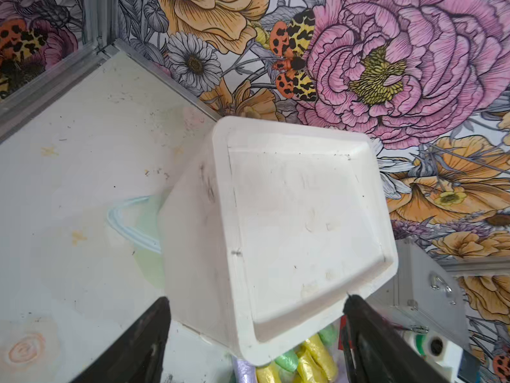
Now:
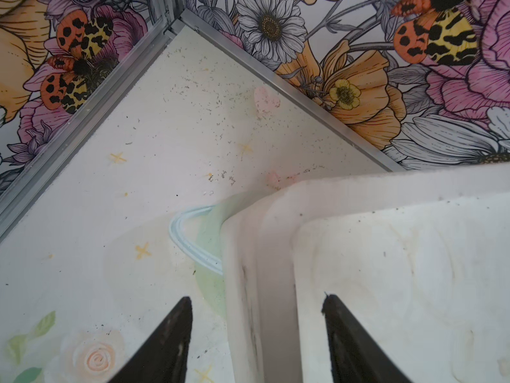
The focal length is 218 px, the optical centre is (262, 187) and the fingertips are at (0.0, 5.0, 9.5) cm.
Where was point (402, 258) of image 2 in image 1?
[280, 175]
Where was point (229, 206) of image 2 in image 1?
[165, 196]
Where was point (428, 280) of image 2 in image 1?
[292, 187]
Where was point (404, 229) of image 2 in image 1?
[280, 161]
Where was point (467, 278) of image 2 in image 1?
[311, 186]
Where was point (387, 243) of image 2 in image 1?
[272, 167]
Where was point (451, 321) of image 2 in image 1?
[304, 205]
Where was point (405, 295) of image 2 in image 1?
[282, 192]
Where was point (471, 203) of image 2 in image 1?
[310, 156]
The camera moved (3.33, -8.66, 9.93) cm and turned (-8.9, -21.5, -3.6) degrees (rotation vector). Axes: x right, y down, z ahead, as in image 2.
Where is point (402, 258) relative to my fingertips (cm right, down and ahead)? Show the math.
In image 1: (280, 175)
Lens distortion: small
With the camera's turn undone = (280, 175) rotated by (8.9, 21.5, 3.6) degrees = (373, 141)
Disparity in y = 141 - 258 = -117 px
Pixels from centre = 141 - 187 = -46 px
Depth = (focal length * move down - pixels from centre * move ahead) / disparity = (218 * (-8.66) - (-46) * 9.93) / (-117) = (-1887.88 - (-456.78)) / (-117) = -1431.1 / (-117) = 12.2 cm
Right of the camera ~ 7.9 cm
Down from the camera ~ 3.7 cm
Offset = (right, down, depth) - fingertips = (7.9, 3.7, 12.2) - (0.0, 5.0, 9.5) = (7.9, -1.3, 2.7) cm
Would the fingertips close on that exact spot? no
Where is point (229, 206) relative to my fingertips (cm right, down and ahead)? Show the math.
In image 1: (165, 196)
Lens distortion: small
With the camera's turn undone = (165, 196) rotated by (8.9, 21.5, 3.6) degrees = (253, 159)
Disparity in y = 159 - 206 = -47 px
Pixels from centre = 159 - 187 = -28 px
Depth = (focal length * move down - pixels from centre * move ahead) / disparity = (218 * (-8.66) - (-28) * 9.93) / (-47) = (-1887.88 - (-278.04)) / (-47) = -1609.84 / (-47) = 34.3 cm
Right of the camera = (x - centre x) * depth / focal length = (229 - 262) * 34.3 / 218 = -5.2 cm
Down from the camera = (y - centre y) * depth / focal length = (206 - 187) * 34.3 / 218 = 3.0 cm
Offset = (right, down, depth) - fingertips = (-5.2, 3.0, 34.3) - (0.0, 5.0, 9.5) = (-5.2, -2.0, 24.8) cm
Would the fingertips close on that exact spot? no
